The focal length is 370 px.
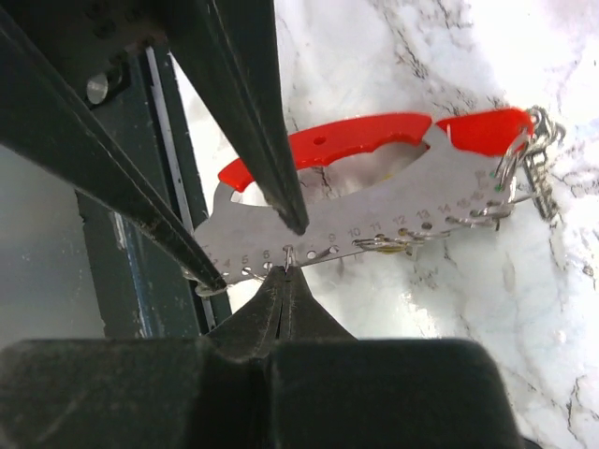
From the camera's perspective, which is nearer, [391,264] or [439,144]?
[439,144]

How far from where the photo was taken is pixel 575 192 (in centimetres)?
16.5

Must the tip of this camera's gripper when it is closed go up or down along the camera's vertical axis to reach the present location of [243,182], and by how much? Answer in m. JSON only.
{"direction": "up", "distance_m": 0.042}

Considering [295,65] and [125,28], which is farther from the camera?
[295,65]

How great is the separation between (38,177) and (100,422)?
18.10 inches

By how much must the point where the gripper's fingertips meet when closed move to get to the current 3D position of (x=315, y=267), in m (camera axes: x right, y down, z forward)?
(0.015, 0.007, 0.084)

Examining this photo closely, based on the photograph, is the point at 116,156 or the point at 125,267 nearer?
the point at 116,156

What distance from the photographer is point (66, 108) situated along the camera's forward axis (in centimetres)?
6.9

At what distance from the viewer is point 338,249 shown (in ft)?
0.494

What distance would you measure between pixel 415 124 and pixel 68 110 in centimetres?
15.6

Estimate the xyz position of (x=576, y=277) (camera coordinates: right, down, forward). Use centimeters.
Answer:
(12.5, 2.3, 16.6)

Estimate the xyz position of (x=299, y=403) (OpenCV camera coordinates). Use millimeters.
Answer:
(0, 15, 30)

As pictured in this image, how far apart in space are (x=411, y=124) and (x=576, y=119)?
72 millimetres

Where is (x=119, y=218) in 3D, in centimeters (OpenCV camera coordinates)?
(-16.3, -0.7, 32.6)

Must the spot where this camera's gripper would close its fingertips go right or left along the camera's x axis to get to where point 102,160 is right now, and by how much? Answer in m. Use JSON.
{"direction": "left", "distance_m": 0.036}

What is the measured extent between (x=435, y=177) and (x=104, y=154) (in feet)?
0.440

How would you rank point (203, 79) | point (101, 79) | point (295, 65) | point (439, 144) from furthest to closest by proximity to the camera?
point (101, 79)
point (295, 65)
point (439, 144)
point (203, 79)

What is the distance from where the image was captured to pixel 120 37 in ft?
0.363

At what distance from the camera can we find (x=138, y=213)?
3.42 inches

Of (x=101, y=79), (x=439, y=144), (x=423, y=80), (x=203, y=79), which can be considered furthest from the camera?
(x=101, y=79)

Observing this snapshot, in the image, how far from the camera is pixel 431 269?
7.79 inches

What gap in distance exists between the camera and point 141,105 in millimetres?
309

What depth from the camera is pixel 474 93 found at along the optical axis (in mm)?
184

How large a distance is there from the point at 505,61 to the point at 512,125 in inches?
1.41

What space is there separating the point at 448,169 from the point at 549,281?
0.238 feet

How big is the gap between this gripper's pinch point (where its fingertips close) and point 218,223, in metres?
0.048

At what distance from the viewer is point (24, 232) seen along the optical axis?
417 mm
